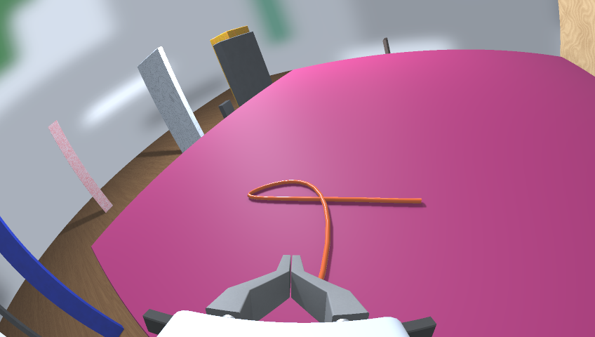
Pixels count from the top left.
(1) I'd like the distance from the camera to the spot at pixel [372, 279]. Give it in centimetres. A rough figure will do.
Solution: 13 cm.
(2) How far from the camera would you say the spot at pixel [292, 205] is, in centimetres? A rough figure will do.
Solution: 22 cm.
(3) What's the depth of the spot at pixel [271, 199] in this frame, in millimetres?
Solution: 234 mm.
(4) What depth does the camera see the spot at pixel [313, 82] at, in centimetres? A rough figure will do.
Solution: 58 cm.
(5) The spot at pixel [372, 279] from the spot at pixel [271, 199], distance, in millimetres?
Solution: 132 mm.
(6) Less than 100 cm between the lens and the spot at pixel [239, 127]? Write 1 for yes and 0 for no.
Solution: 1
